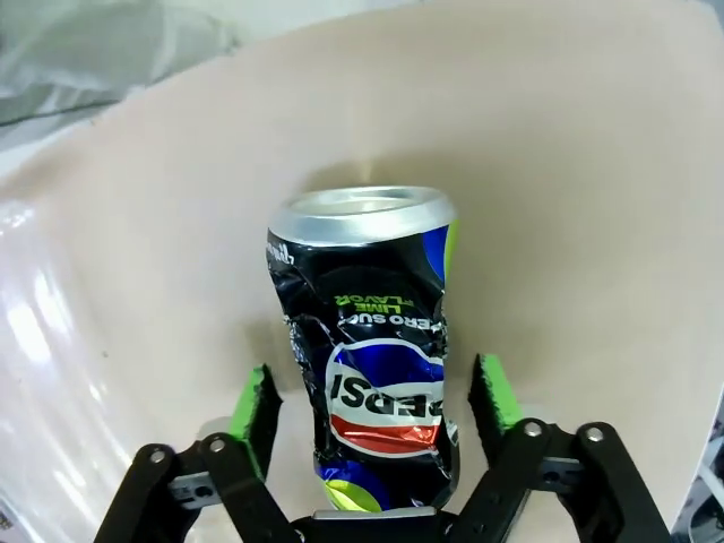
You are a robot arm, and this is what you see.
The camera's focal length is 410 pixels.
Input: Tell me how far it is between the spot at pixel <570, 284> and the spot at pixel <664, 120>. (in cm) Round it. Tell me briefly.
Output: Roughly 8 cm in a straight line.
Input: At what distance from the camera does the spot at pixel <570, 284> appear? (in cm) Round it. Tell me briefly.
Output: Looks like 14 cm.
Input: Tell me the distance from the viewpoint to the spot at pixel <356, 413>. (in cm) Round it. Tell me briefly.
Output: 12 cm.
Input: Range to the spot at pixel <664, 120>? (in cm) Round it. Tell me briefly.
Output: It's roughly 12 cm from the lens.
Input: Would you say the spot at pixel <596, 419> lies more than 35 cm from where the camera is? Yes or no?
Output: No
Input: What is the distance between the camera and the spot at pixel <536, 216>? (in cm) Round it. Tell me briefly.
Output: It's about 14 cm away.
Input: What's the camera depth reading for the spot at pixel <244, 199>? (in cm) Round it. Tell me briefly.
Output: It's 14 cm away.
